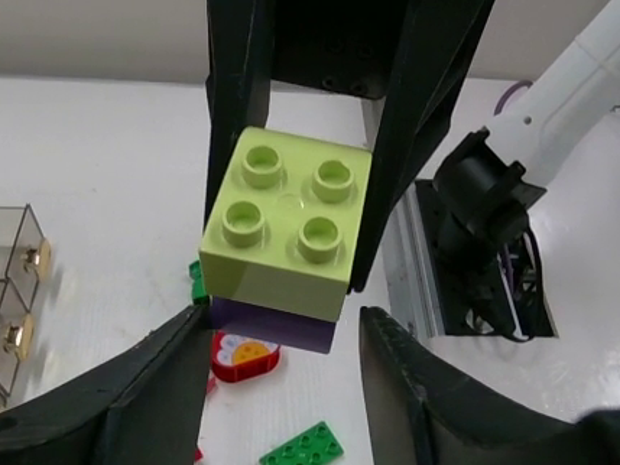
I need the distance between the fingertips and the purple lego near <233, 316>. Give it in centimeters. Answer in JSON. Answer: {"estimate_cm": 1.6}
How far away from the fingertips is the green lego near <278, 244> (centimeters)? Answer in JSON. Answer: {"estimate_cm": 3.6}
